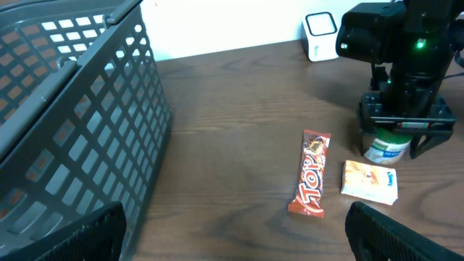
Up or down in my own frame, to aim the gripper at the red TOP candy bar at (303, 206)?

down

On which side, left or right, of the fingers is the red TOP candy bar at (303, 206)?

right

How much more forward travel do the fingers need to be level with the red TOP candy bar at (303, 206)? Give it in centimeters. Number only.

20.4

